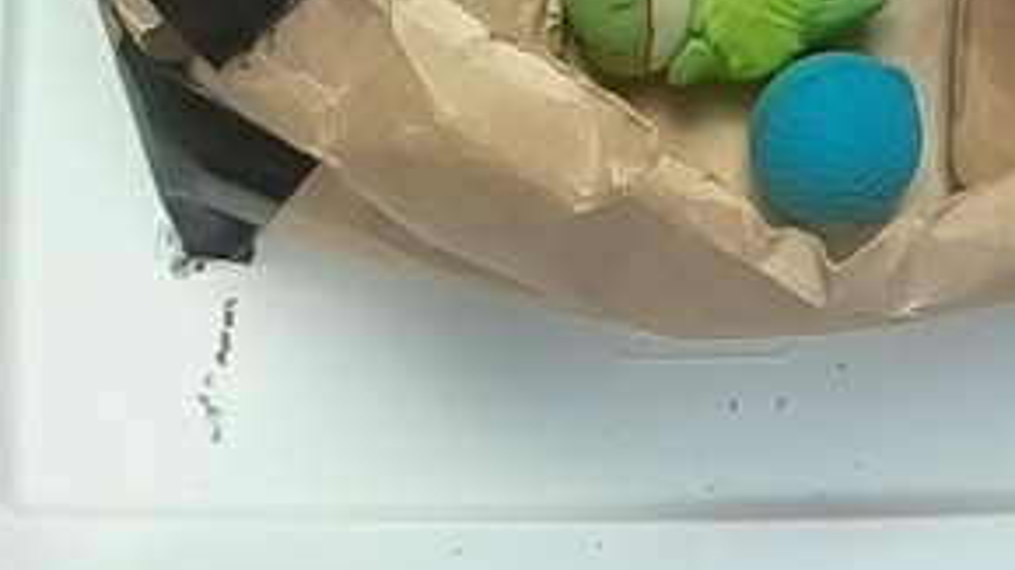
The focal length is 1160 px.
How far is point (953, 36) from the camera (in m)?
0.295
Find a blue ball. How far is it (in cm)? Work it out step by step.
Location: (838, 113)
Edge pixels: (754, 138), (922, 138)
Size in pixels = 922 - 754 = 168 px
True size: about 3.9 cm
Depth = focal length * true size / size in pixels = 1160 * 3.9 / 168 = 26.9 cm
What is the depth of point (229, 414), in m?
0.294
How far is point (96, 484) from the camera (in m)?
0.295
